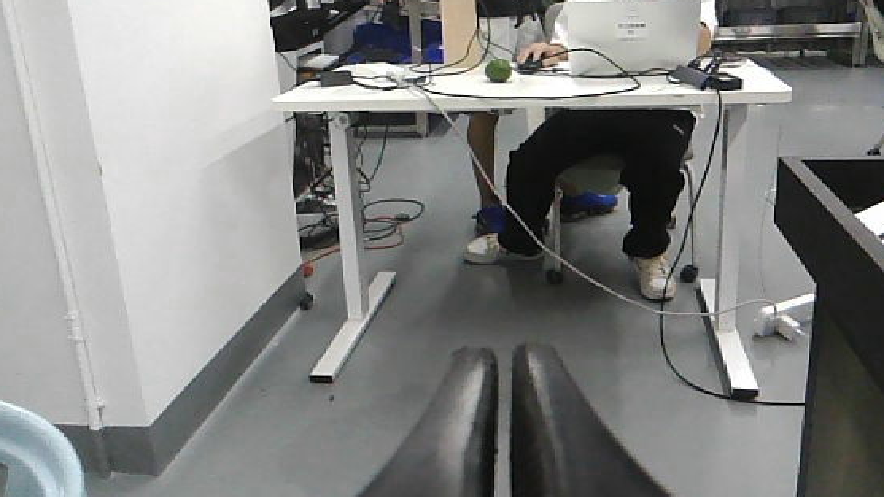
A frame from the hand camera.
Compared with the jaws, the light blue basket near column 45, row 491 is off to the left.
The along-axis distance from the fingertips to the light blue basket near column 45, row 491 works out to 17.6 cm.
